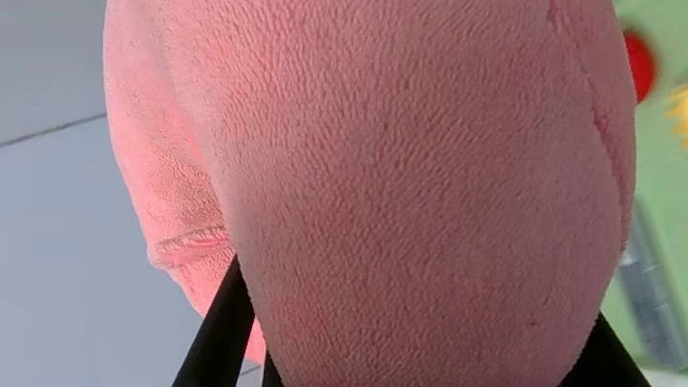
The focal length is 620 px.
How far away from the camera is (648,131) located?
1.391ft

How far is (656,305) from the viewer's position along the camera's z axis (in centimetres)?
44.5

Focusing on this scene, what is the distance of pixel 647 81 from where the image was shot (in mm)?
413

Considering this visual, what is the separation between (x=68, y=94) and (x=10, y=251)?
210 mm

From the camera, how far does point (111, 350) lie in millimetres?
804

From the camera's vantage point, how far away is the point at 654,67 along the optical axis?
1.343ft

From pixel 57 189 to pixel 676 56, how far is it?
2.286 ft

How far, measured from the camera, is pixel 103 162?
805mm

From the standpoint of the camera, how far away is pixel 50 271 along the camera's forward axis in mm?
781

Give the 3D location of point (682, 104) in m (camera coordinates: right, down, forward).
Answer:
(0.211, -0.055, 0.393)

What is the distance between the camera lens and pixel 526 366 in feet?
0.280

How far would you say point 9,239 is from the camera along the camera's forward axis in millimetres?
763

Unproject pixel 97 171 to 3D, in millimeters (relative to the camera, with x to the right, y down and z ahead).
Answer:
(-320, -28, 802)

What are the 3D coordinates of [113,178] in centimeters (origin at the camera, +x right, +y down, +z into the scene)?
(-30.2, -1.9, 81.0)
